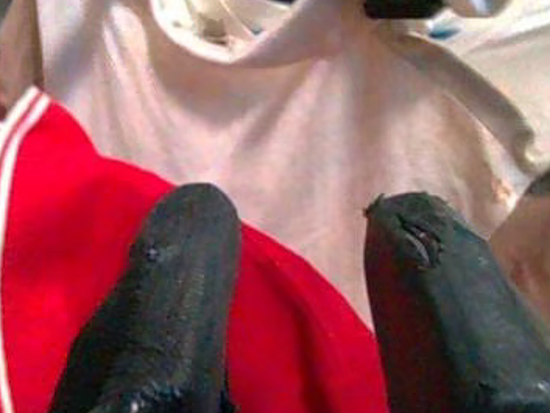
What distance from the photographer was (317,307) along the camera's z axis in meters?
0.24

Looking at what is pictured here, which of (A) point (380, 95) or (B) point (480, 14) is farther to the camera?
(A) point (380, 95)

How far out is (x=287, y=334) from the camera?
0.25 metres

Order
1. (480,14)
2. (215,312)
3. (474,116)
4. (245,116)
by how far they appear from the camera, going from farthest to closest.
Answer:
1. (245,116)
2. (474,116)
3. (480,14)
4. (215,312)

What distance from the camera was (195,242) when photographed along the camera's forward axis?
78mm

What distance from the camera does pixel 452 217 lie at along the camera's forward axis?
84mm

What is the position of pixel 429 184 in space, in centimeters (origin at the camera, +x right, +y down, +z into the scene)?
(6.8, -1.0, 28.2)

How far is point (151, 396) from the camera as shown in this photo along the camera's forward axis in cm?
6.1

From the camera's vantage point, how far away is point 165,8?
32.8 cm

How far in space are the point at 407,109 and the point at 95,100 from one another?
0.17 m

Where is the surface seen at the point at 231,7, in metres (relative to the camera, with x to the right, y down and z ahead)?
(-0.029, -0.134, 0.417)

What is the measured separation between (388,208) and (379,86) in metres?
0.20

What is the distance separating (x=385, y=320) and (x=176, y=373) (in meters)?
0.03

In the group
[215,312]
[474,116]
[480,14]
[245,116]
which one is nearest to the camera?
[215,312]

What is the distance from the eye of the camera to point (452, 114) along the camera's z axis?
27.0cm

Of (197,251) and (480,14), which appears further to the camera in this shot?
(480,14)

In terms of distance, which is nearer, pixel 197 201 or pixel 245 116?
pixel 197 201

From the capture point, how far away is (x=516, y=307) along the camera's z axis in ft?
0.23

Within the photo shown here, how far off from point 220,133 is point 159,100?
0.129ft

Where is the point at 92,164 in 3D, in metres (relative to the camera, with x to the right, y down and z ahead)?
(-0.069, -0.016, 0.235)

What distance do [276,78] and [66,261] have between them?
0.454ft

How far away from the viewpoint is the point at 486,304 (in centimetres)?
6.8
